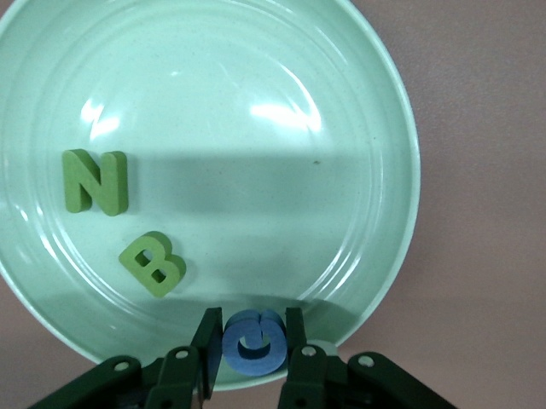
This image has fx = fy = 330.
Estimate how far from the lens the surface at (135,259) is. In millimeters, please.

165 mm

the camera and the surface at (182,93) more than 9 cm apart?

yes

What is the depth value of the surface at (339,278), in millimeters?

160 mm

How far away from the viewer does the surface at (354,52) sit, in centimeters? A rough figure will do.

13 cm

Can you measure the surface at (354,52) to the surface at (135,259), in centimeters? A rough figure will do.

14 cm

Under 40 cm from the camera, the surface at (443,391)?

yes

